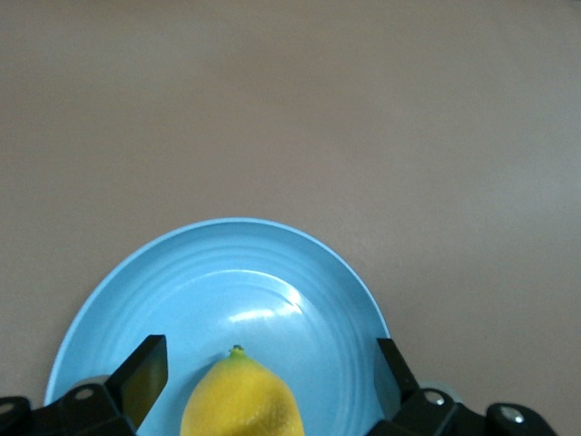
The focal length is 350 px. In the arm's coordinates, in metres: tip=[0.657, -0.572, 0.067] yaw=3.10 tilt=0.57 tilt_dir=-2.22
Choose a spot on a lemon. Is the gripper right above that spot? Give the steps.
Lemon: pixel (241, 399)
Spot straight below the gripper: (255, 355)
Error right in the picture ~ -0.012 m
Error up in the picture ~ -0.019 m
Picture right, in the arm's axes = (cos(yaw), sin(yaw)) = (cos(3.10), sin(3.10)) = (-0.999, 0.042)
Picture up, in the arm's axes = (-sin(yaw), cos(yaw)) = (-0.042, -0.999)
Move = error right * picture right + error up * picture up = -0.012 * (-0.999, 0.042) + (-0.019) * (-0.042, -0.999) = (0.013, 0.018) m
Target = tip + move = (0.657, -0.572) + (0.013, 0.018) = (0.670, -0.554) m
Length of the move = sqrt(0.013**2 + 0.018**2) = 0.022 m
Lined up (within 0.02 m)? 0.022 >= 0.02, so no
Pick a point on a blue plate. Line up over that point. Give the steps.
Blue plate: pixel (252, 283)
Spot straight below the gripper: (255, 355)
Error right in the picture ~ 0.003 m
Error up in the picture ~ 0.045 m
Picture right, in the arm's axes = (cos(yaw), sin(yaw)) = (cos(3.10), sin(3.10)) = (-0.999, 0.042)
Picture up, in the arm's axes = (-sin(yaw), cos(yaw)) = (-0.042, -0.999)
Move = error right * picture right + error up * picture up = 0.003 * (-0.999, 0.042) + 0.045 * (-0.042, -0.999) = (-0.005, -0.045) m
Target = tip + move = (0.657, -0.572) + (-0.005, -0.045) = (0.652, -0.617) m
Length of the move = sqrt((-0.005)**2 + (-0.045)**2) = 0.045 m
Lined up to begin with (within 0.02 m)? 0.045 >= 0.02, so no
